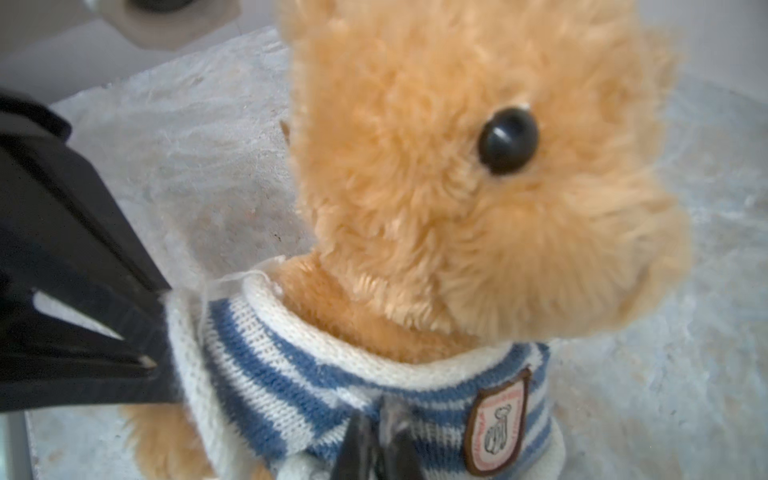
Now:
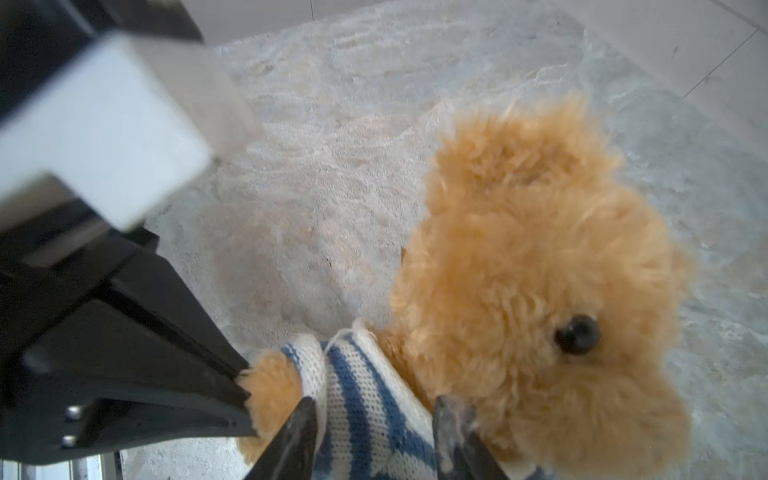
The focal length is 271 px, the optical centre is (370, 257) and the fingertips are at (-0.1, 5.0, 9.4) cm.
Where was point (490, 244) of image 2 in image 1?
[357, 41]
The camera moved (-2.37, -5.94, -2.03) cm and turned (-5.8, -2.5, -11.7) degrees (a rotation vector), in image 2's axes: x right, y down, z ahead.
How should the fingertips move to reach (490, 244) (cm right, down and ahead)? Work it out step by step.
In image 1: (357, 41)
Lens distortion: small
Corrected for the turn = (357, 41) rotated by (5.8, 2.5, 11.7) degrees = (419, -5)
Parallax in y = -5 - 244 = -249 px
Pixels from centre = -5 - 257 = -262 px
Depth = (focal length · move down - pixels from centre · move ahead) / parallax = (271 · (-5.94) - (-262) · (-2.03)) / (-249) = (-1609.74 - 531.86) / (-249) = -2141.6 / (-249) = 8.6 cm
Right of the camera = (x - centre x) · depth / focal length = (490 - 370) · 8.6 / 271 = 3.8 cm
Down from the camera = (y - centre y) · depth / focal length = (244 - 257) · 8.6 / 271 = -0.4 cm
From the fingertips = (right, down, depth) - fingertips = (3.8, -0.4, 8.6) - (-0.1, 5.0, 9.4) = (3.9, -5.4, -0.8) cm
Would closing now pinch that exact spot? no
